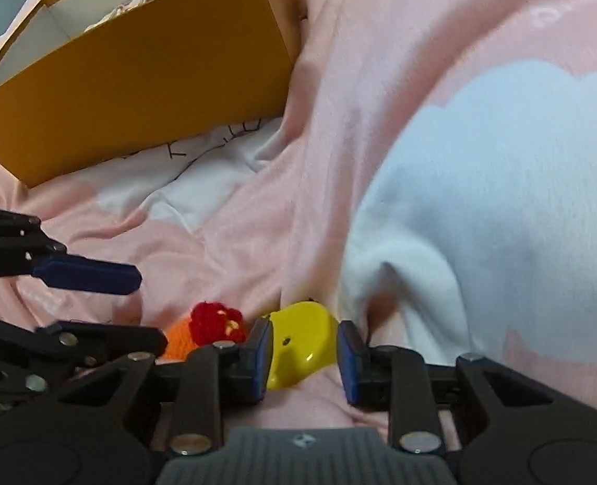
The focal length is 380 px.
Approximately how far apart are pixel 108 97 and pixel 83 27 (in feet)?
0.79

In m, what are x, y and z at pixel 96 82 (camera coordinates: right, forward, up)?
(-0.129, 0.211, 0.102)

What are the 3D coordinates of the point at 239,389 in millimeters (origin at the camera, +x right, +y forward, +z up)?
(-14, 87, -35)

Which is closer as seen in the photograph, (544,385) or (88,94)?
(544,385)

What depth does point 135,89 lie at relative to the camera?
21.9cm

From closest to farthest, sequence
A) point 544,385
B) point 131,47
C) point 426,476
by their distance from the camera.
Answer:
point 426,476, point 544,385, point 131,47

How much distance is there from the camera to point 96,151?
274 millimetres

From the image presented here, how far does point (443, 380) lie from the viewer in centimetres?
8.1

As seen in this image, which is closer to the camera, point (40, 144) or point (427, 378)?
point (427, 378)

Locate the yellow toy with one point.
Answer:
(300, 346)

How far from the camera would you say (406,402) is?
0.228 feet

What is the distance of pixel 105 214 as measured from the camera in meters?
0.27

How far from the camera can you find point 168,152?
0.882 ft

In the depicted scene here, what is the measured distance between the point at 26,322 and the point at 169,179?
6.09 inches

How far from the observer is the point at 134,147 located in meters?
0.27

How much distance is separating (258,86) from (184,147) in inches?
2.98

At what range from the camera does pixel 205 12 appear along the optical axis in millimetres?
172
